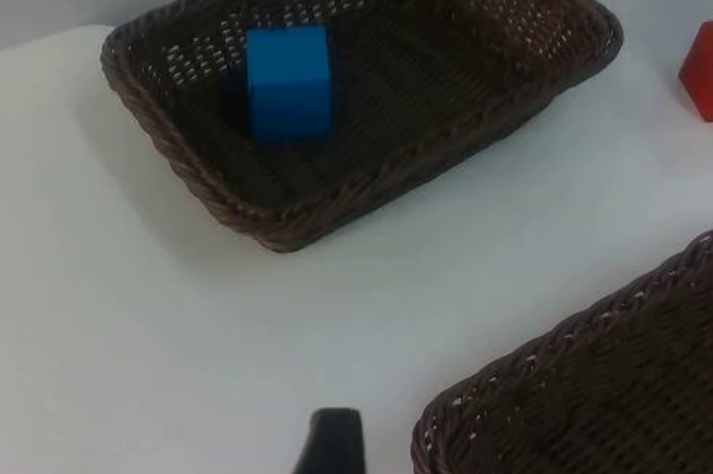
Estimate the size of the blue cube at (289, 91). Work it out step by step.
Actual size ~ 6.8 cm
Opposite edges: (286, 29), (292, 138)
Size in pixels = sqrt((292 - 286)**2 + (138 - 29)**2) = 109 px
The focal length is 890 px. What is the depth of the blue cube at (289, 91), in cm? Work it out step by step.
Distance = focal length * actual size / size in pixels = 890 * 6.8 / 109 = 55.5 cm
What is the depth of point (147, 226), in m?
0.557
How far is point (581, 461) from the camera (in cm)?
45.5
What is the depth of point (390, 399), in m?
0.486
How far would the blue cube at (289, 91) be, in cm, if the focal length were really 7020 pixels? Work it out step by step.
Distance = focal length * actual size / size in pixels = 7020 * 6.8 / 109 = 437.9 cm
